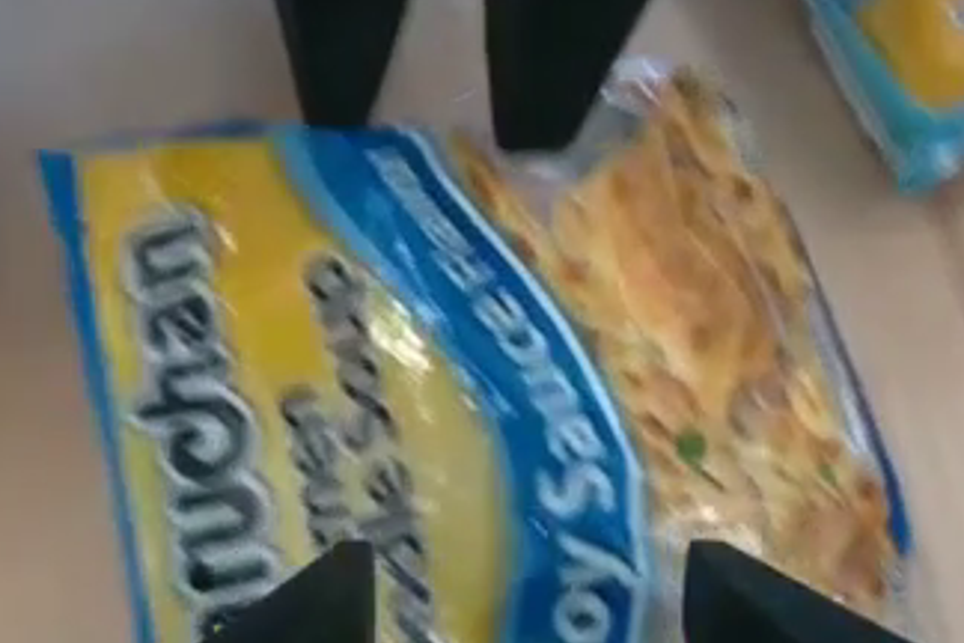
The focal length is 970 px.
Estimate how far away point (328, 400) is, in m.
0.127
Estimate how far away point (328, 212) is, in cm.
13.9
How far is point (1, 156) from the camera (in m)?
0.187
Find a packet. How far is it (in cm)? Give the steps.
Location: (459, 355)
Endpoints: (134, 596), (877, 444)
Size in pixels = sqrt((877 - 134)^2 + (596 - 444)^2) = 758 px
Real size: about 10.0 cm
Depth = focal length * real size / size in pixels = 970 * 10.0 / 758 = 12.8 cm
